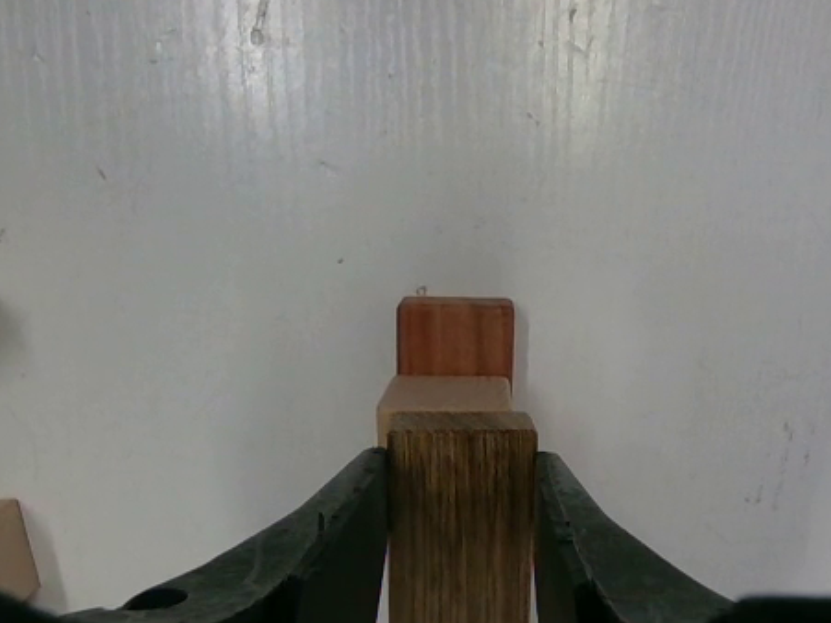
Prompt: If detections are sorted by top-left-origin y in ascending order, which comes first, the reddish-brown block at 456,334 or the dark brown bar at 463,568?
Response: The reddish-brown block.

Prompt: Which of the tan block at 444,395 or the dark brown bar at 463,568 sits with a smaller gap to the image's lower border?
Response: The dark brown bar.

